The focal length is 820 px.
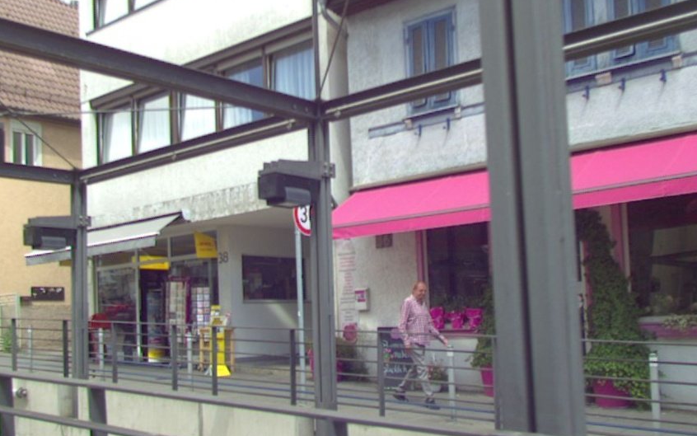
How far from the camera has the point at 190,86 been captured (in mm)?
4880

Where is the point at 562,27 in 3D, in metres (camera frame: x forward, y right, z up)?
(1.55, 0.38, 0.33)

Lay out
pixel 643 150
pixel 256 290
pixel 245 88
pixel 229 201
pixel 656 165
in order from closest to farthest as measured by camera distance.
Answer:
pixel 245 88, pixel 656 165, pixel 643 150, pixel 229 201, pixel 256 290

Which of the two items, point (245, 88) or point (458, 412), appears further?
point (458, 412)

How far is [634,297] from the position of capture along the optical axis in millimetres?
11268

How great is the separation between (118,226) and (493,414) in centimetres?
970

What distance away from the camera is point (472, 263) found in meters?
15.8

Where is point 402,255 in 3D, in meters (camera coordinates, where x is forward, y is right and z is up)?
(13.87, 0.88, -0.63)

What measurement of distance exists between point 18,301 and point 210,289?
7.92 meters

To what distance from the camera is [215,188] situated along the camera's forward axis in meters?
16.7

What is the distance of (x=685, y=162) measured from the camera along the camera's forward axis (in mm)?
9966

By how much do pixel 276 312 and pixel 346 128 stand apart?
4.33 meters

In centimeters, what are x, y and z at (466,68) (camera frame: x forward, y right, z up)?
(506, 70, 86)

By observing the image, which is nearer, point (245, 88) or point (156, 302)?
point (245, 88)

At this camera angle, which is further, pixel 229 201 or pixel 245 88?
pixel 229 201

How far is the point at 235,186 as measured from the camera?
15037 mm

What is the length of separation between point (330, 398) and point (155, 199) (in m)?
7.77

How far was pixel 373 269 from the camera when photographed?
14187 millimetres

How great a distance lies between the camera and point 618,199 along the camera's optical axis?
10194mm

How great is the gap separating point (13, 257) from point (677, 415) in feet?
60.7

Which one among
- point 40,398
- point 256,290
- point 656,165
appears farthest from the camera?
point 256,290

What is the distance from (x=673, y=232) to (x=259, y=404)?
10226mm

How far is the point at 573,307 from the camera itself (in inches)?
584
